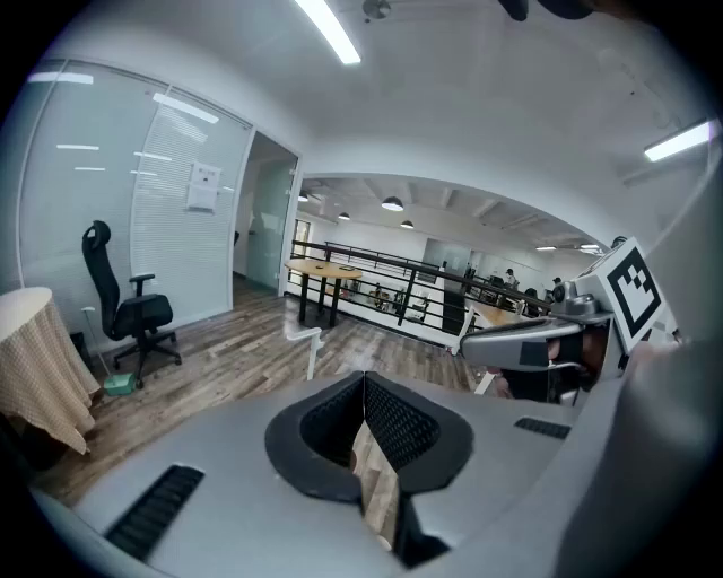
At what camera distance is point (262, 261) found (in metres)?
2.678

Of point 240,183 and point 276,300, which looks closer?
point 240,183

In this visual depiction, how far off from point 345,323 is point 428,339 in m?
1.146

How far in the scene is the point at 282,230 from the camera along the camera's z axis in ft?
8.133

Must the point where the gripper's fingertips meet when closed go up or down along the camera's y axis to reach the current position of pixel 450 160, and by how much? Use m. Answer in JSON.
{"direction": "up", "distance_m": 1.678}

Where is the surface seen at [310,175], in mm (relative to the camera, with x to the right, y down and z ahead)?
(-851, -1877, 2438)

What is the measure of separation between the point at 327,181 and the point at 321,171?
8.529ft

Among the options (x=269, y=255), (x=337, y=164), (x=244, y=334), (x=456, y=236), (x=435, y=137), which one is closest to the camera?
(x=244, y=334)

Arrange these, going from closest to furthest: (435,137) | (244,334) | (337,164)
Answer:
1. (244,334)
2. (435,137)
3. (337,164)

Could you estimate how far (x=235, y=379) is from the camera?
1014mm

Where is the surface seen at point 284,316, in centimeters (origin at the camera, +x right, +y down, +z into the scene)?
(-101.7, 36.1, 210.1)

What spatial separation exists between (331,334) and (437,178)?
232.4 cm

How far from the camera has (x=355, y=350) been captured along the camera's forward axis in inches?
68.83

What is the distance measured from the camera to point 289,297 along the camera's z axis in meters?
2.734

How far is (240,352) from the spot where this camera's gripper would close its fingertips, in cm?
169.3

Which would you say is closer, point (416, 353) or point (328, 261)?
point (416, 353)

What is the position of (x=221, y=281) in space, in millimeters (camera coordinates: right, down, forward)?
(-1672, -90, 1704)

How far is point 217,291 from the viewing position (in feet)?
5.466

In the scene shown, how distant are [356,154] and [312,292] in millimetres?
2308

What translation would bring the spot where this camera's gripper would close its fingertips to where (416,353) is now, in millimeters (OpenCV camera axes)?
(631, 709, 1767)

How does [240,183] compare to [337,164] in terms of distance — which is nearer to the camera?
[240,183]

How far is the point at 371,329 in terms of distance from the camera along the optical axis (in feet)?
7.441

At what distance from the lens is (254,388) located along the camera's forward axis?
100.3 centimetres

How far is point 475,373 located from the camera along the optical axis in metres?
1.636

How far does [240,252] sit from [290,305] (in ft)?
5.294

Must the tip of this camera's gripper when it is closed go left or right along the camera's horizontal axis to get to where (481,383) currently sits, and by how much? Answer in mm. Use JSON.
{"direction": "right", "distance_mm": 969}

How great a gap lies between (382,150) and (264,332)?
273.3cm
